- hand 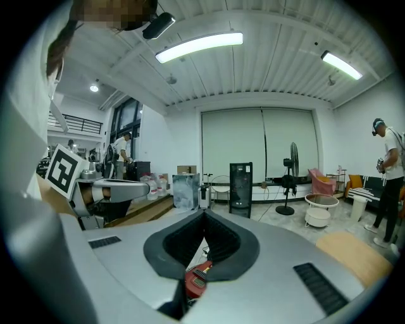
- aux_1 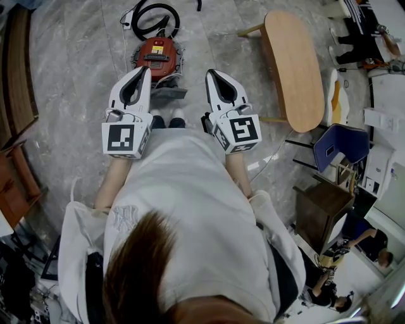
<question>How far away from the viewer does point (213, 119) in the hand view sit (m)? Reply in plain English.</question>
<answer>It's roughly 2.72 metres from the lens.</answer>
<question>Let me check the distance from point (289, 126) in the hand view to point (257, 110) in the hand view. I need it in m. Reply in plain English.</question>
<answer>About 1.02 metres.</answer>
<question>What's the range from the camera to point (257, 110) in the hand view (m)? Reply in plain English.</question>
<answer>Close to 2.38 metres.</answer>
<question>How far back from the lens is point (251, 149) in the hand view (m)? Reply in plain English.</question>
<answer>Close to 2.46 metres.</answer>
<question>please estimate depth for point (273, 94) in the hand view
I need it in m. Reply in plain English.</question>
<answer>Roughly 1.96 metres from the viewpoint.</answer>
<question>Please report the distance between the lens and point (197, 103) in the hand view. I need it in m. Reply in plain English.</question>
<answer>It's about 2.55 metres away.</answer>
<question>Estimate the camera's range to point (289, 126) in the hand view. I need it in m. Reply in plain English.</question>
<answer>Approximately 2.12 metres.</answer>
